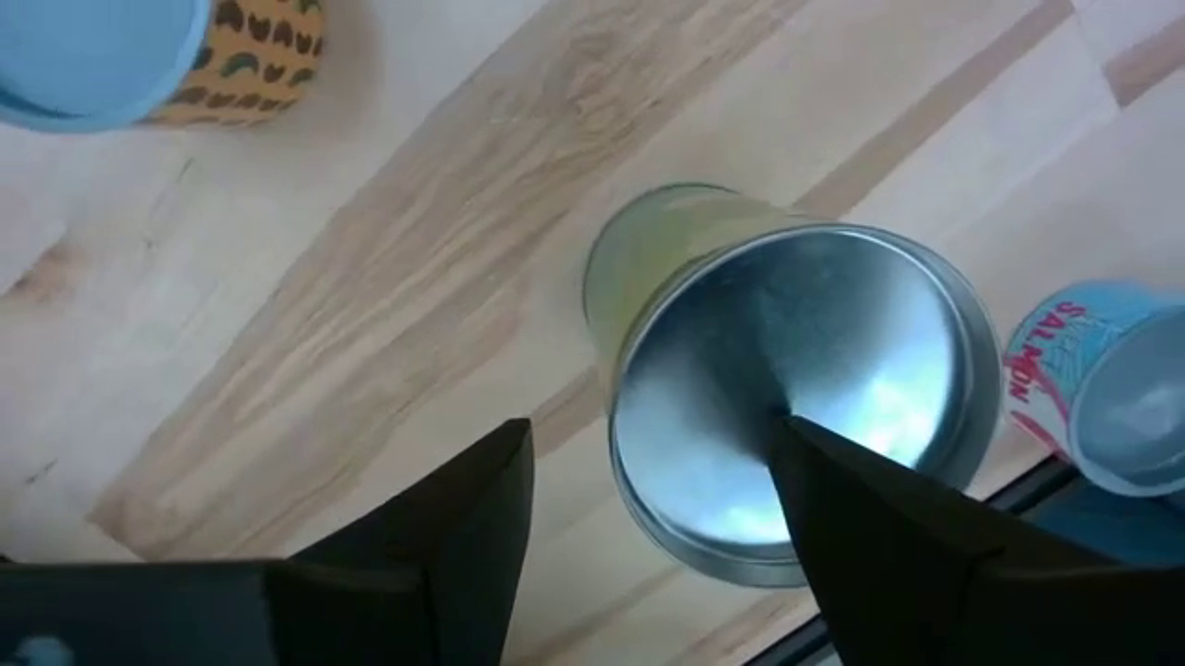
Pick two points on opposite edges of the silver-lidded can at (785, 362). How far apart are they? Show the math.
Actual size ≈ 7.1 cm
Opposite edges: (728, 580), (823, 223)
Apparent size = sqrt((823 - 728)^2 + (580 - 223)^2) = 369 px
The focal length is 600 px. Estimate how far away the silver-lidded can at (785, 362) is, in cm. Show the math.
Distance = focal length * actual size / apparent size = 600 * 7.1 / 369 = 11.5 cm
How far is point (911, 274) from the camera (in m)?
0.107
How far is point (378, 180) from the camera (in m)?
0.174
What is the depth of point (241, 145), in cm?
16.9
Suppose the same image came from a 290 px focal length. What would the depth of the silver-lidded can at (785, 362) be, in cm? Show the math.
Distance = focal length * actual size / apparent size = 290 * 7.1 / 369 = 5.6 cm
